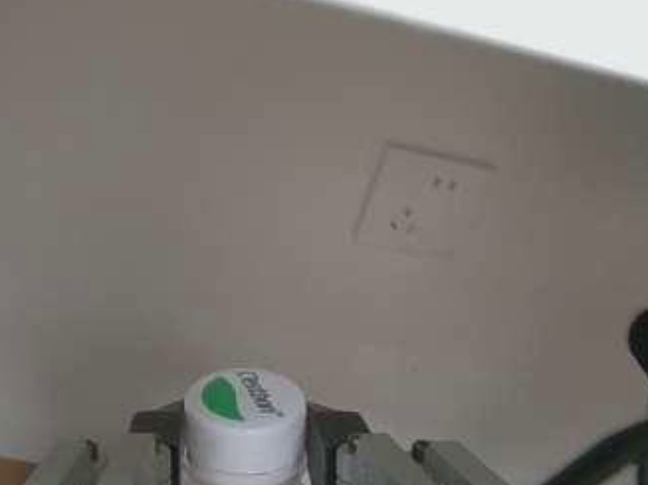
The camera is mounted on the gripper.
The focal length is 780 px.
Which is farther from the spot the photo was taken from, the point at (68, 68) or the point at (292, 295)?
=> The point at (292, 295).
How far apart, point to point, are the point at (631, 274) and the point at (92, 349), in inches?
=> Roughly 18 inches.
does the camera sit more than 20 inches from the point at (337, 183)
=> Yes.
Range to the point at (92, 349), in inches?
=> Roughly 25 inches.
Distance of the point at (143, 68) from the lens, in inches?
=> Roughly 22 inches.
